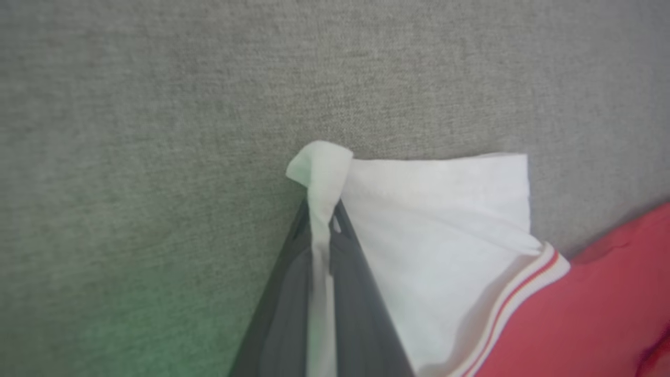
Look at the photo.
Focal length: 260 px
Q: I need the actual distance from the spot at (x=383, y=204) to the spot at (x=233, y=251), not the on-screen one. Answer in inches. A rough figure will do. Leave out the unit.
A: 2
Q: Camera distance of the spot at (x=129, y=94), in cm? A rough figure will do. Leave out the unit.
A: 7
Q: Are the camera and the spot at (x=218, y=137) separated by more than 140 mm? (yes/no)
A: no
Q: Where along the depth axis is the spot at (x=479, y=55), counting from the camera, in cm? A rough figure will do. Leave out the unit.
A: 11
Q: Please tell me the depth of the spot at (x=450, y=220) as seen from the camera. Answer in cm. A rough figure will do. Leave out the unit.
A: 11
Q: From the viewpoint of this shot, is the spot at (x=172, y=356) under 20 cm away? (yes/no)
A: yes
